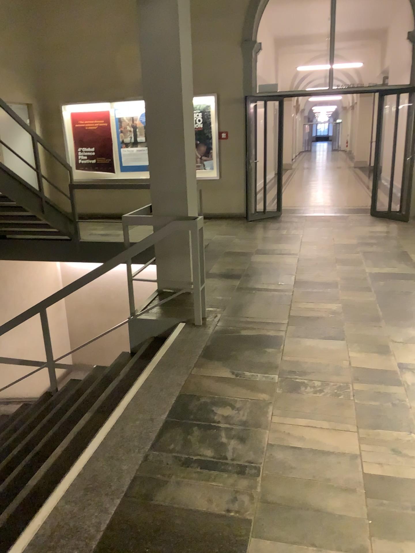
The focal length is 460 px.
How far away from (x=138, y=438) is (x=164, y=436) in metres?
0.14

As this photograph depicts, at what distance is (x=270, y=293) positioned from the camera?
4527 mm

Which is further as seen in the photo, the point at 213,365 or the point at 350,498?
the point at 213,365

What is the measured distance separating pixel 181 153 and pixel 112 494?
312 cm

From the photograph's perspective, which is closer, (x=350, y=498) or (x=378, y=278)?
(x=350, y=498)

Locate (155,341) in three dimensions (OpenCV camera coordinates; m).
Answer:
(-0.44, 0.61, 3.97)

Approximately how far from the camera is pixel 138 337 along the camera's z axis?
4.03 m

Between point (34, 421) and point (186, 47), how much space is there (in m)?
3.47

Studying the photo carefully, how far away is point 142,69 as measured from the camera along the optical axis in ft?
13.7

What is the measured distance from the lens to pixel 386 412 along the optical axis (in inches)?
101

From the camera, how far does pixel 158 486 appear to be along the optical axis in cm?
208

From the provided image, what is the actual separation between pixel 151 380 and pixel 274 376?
81 cm

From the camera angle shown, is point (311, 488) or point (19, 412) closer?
point (311, 488)

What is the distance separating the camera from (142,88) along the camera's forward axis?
4.26 metres

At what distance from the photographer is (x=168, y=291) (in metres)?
4.38

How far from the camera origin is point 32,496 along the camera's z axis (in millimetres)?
2271

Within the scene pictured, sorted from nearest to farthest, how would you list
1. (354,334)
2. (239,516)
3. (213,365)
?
(239,516)
(213,365)
(354,334)

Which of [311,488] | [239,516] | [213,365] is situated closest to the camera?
[239,516]

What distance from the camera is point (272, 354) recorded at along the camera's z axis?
331 centimetres

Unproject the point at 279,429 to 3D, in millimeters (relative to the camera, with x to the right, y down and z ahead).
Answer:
(386, 852, 2453)

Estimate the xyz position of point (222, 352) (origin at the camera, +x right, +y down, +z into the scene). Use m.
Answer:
(0.12, 0.60, 3.38)

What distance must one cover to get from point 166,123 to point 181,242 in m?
1.12

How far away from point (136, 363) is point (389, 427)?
191 cm
